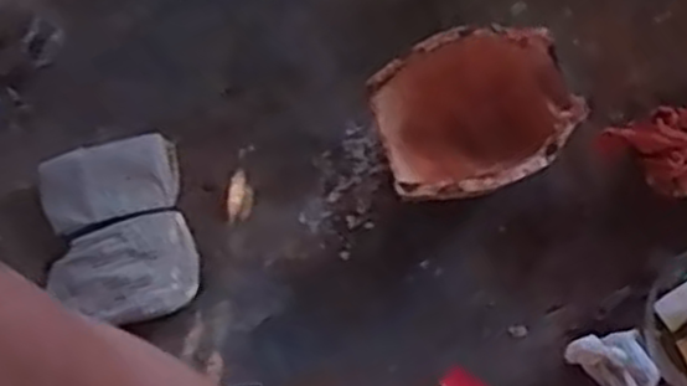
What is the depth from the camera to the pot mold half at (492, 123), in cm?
158.0
